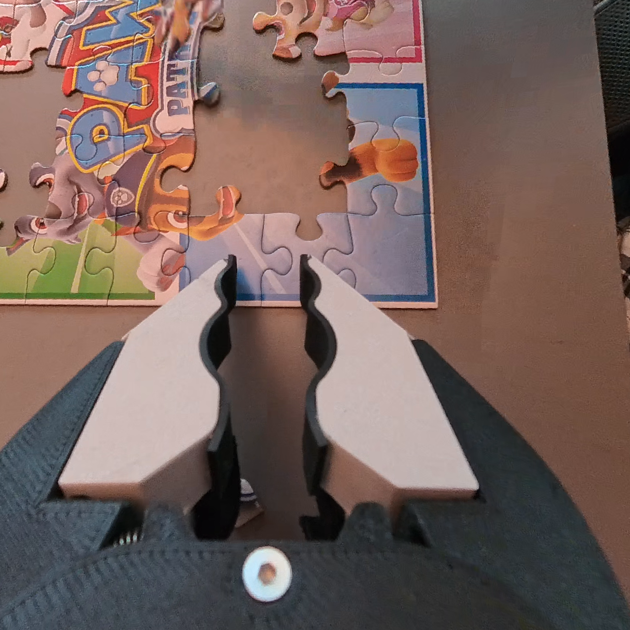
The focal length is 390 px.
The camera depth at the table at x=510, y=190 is 162 millimetres.
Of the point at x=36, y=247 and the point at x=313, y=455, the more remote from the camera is the point at x=36, y=247.
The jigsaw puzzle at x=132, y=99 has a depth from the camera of 167 millimetres.
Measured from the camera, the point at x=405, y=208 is 160 millimetres away.
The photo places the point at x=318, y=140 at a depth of 166 millimetres.
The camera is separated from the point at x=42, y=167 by 161 millimetres.
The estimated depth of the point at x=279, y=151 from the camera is 165 millimetres.
